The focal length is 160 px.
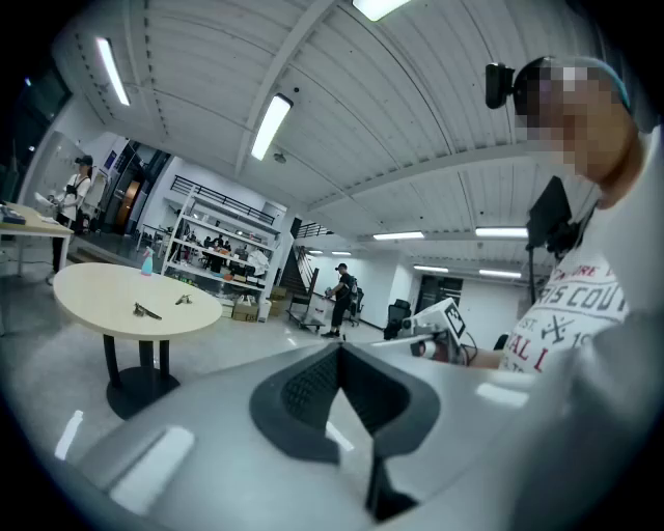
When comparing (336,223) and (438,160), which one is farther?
(336,223)

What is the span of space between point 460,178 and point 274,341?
144.90 inches

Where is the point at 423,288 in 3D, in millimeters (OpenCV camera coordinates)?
(3569, 934, 5746)

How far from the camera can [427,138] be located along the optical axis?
131.7 cm

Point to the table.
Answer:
(104, 296)

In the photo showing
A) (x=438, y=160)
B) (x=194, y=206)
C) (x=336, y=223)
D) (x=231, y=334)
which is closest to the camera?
(x=438, y=160)

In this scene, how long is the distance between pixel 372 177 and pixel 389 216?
1277mm

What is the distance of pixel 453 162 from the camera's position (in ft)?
4.436

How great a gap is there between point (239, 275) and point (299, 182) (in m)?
2.233

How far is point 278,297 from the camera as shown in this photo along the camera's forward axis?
12.964 ft

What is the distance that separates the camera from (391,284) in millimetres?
5085

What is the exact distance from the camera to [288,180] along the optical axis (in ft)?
9.854

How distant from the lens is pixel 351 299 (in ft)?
9.945

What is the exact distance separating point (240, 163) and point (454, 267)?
6.384 m

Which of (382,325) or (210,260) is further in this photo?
(382,325)

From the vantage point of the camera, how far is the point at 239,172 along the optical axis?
8.828 feet

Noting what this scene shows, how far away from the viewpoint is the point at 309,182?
289.0 cm

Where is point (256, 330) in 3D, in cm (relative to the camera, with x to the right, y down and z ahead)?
(-135.1, 112.8, 244.6)
